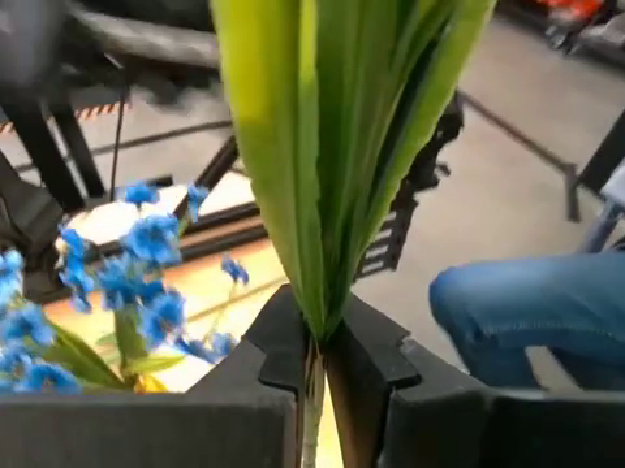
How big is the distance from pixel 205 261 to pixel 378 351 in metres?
0.581

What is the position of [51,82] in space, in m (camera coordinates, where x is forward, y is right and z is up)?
(0.177, -0.116, 0.068)

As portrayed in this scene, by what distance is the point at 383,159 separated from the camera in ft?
0.261

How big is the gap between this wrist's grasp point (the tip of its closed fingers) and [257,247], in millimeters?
545

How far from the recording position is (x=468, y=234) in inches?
73.42

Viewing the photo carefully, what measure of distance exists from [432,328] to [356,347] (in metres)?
1.540

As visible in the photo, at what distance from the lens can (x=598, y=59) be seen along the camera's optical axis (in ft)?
10.316

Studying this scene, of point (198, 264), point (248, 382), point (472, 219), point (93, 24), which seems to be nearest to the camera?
point (248, 382)

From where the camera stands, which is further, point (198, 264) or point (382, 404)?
point (198, 264)

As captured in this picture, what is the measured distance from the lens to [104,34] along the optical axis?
186 mm

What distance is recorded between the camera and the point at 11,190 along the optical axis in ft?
1.463

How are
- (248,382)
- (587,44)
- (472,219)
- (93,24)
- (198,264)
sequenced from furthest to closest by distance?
(587,44) > (472,219) > (198,264) > (93,24) > (248,382)

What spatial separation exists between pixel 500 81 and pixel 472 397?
3.238 m

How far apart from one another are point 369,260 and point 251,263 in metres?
0.260

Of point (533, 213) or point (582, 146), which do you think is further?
point (582, 146)

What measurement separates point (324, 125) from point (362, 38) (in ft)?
0.049

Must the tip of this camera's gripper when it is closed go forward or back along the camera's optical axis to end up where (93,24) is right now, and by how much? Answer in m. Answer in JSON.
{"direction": "forward", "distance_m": 0.075}

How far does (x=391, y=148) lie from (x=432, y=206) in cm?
198.2

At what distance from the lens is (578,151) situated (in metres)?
2.326

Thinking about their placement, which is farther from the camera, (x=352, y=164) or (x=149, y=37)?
(x=149, y=37)

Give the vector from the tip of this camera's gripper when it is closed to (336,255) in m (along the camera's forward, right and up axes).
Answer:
(-0.027, 0.004, 0.016)

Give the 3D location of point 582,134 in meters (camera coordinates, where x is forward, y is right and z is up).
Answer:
(2.451, 1.479, 0.547)

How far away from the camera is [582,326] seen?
714mm

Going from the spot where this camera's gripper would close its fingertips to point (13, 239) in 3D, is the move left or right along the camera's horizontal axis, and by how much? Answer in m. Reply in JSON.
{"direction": "left", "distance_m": 0.346}

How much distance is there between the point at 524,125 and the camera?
8.196 feet

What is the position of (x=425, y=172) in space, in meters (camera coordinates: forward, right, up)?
(0.719, 0.185, 0.102)

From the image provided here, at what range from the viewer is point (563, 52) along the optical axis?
3.208 metres
